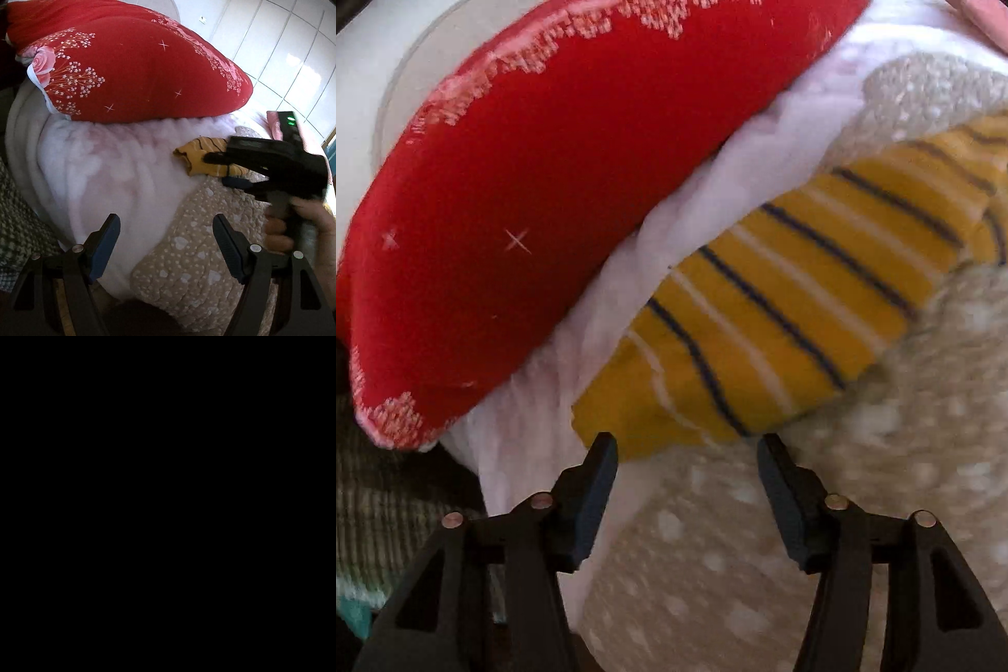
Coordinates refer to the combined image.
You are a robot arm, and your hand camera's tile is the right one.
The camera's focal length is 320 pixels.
Input: The red pillow at 527,217 from the striped sleeve at 759,332, distance?
A: 154 mm
B: 81 mm
C: 42 mm
Output: A: 154 mm
Input: Along the viewing direction, how far away is the red pillow at 527,217?
A: 174 mm
B: 84 mm
Output: A: 174 mm
Input: How far away from the viewer does the striped sleeve at 759,332 sit?
A: 26 mm
B: 117 mm
C: 71 mm
D: 43 mm
Output: B: 117 mm
